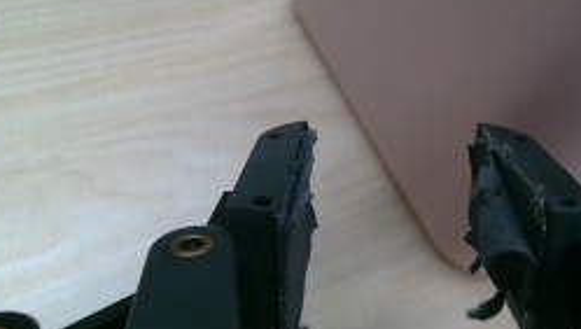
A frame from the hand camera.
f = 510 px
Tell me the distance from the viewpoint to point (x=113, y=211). 155 mm
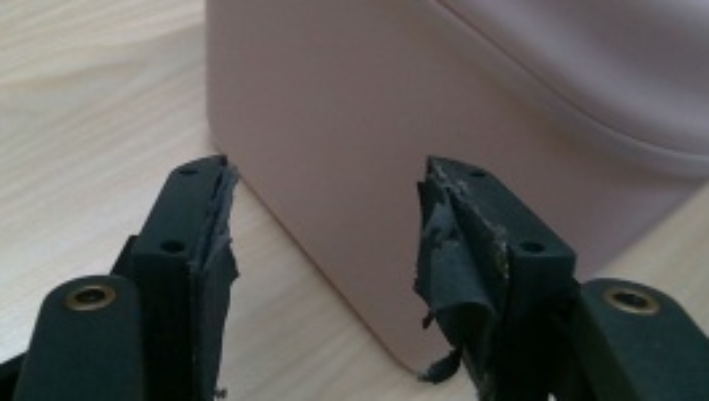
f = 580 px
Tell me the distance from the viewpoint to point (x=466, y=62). 116 mm
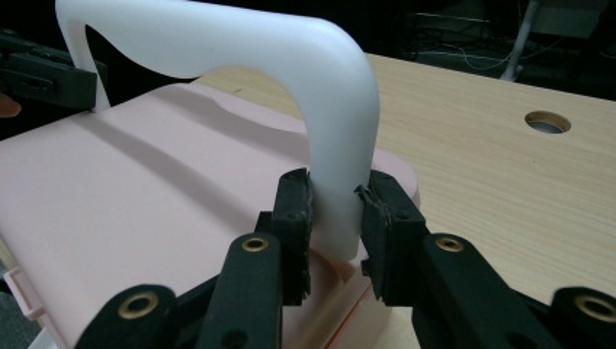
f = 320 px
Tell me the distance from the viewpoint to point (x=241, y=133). 193 mm
